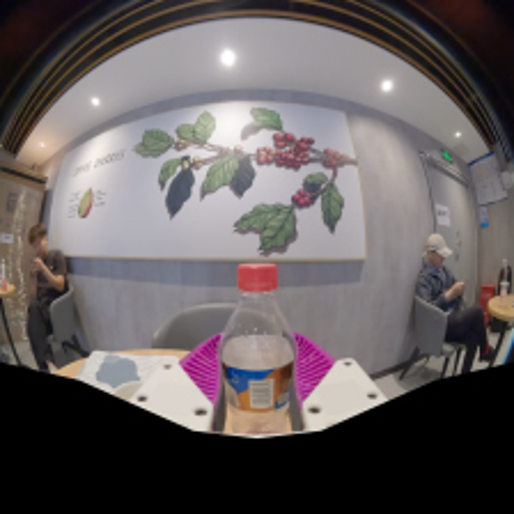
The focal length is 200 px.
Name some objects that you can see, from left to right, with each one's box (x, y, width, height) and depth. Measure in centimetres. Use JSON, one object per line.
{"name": "coffee plant wall picture", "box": [55, 101, 310, 161], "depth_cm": 121.3}
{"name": "white printed paper", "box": [78, 351, 101, 44], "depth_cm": 29.9}
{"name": "gray chair", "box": [151, 303, 85, 48], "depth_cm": 100.1}

